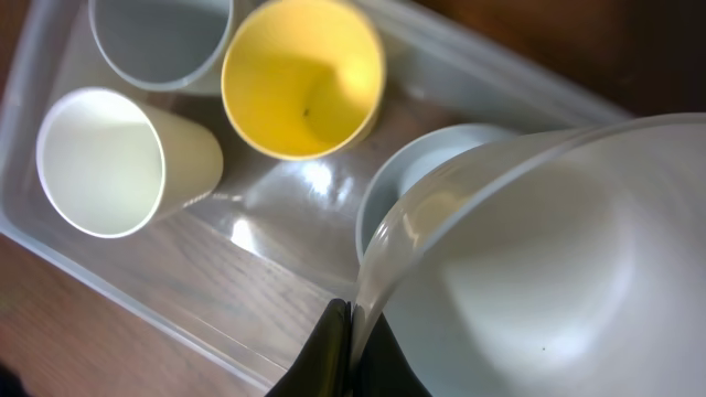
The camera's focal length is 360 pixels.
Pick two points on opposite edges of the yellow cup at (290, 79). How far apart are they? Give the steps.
Physical span ≈ 7.5 cm
Edge pixels: (222, 79), (384, 79)
Apparent span = 384 - 222 = 162 px
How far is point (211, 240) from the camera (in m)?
0.28
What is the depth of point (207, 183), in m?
0.24
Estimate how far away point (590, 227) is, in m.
0.12
